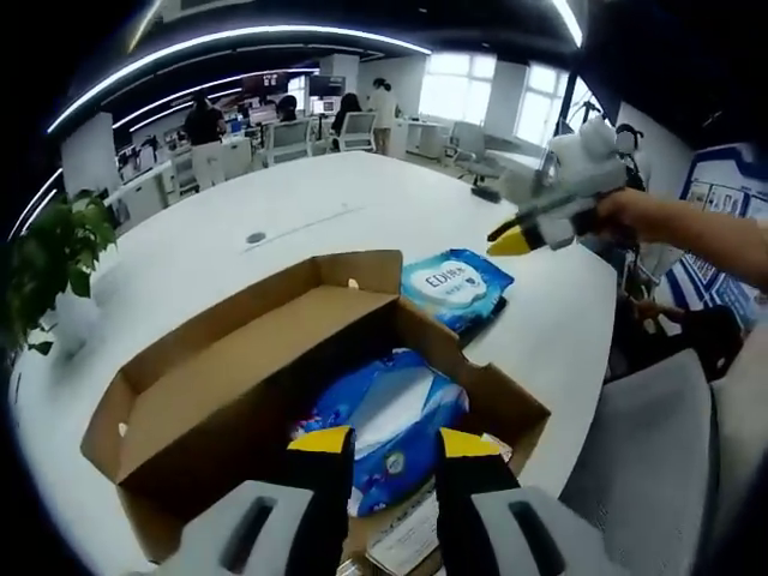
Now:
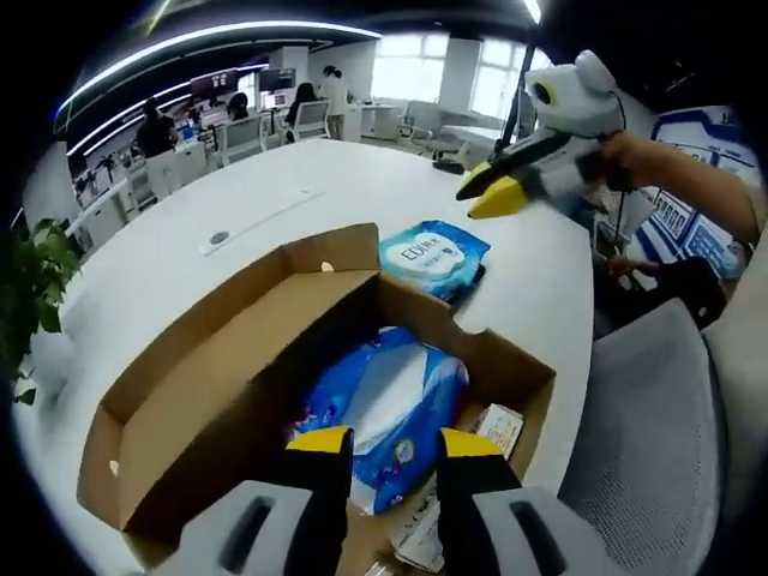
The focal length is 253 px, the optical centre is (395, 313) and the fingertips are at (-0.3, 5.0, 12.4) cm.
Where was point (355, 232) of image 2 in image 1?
[381, 256]
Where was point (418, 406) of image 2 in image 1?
[415, 424]
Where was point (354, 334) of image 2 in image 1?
[368, 350]
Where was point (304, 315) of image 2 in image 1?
[324, 327]
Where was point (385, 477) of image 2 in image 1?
[374, 483]
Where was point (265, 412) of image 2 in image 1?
[273, 408]
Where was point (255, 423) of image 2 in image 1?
[261, 417]
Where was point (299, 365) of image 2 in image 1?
[312, 371]
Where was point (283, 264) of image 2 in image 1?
[314, 274]
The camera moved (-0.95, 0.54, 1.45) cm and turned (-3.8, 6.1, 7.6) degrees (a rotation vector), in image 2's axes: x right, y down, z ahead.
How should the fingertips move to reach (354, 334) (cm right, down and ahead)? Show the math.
Same point in image 1: (368, 350)
Lens distortion: small
Without the rotation = (368, 350) rotated by (3.8, -6.1, -7.6) degrees = (345, 339)
Parallax in x = 345 - 354 = -9 px, too small to triangulate
Estimated depth: about 19.3 cm
Right of the camera = (x - centre x) * depth / focal length = (354 - 395) * 19.3 / 253 = -3.1 cm
Down from the camera = (y - centre y) * depth / focal length = (334 - 313) * 19.3 / 253 = 1.6 cm
Offset = (right, down, depth) - fingertips = (-3.1, 1.6, 19.3) - (-0.3, 5.0, 12.4) = (-2.8, -3.4, 6.9) cm
Between the fingers? no
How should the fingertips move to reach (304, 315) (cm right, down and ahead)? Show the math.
Same point in image 1: (324, 327)
Lens distortion: small
Without the rotation = (324, 327) rotated by (3.8, -6.1, -7.6) degrees = (296, 322)
Parallax in x = 296 - 304 = -8 px, too small to triangulate
Estimated depth: about 16.9 cm
Right of the camera: about -6.4 cm
Down from the camera: about 0.1 cm
Offset = (right, down, depth) - fingertips = (-6.4, 0.1, 16.9) - (-0.3, 5.0, 12.4) = (-6.1, -4.9, 4.5) cm
Between the fingers? no
